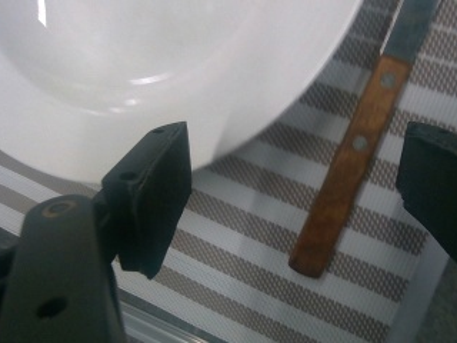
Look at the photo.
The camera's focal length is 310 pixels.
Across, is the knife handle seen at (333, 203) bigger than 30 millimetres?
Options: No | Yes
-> No
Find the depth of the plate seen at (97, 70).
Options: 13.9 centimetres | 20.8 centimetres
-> 13.9 centimetres
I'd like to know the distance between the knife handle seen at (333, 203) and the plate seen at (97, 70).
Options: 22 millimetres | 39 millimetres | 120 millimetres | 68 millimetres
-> 120 millimetres
